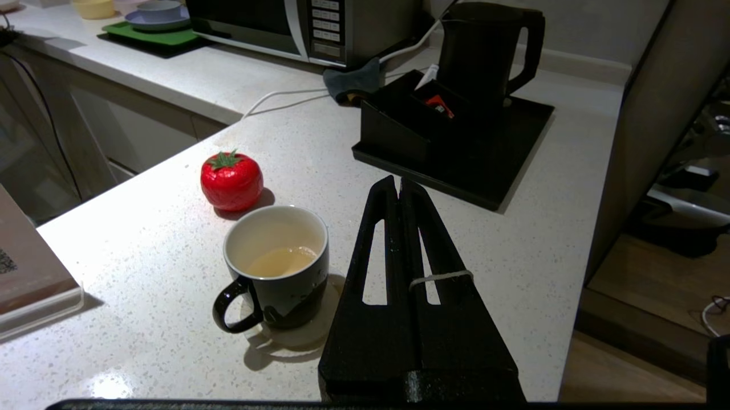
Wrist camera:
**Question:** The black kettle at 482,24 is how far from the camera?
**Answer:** 55.9 centimeters.

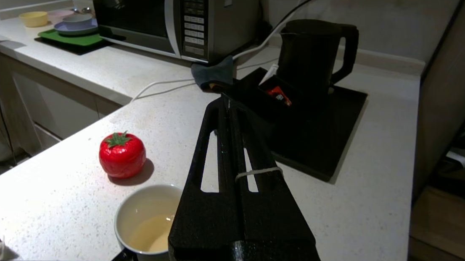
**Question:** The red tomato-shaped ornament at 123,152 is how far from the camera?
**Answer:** 43.7 centimeters.

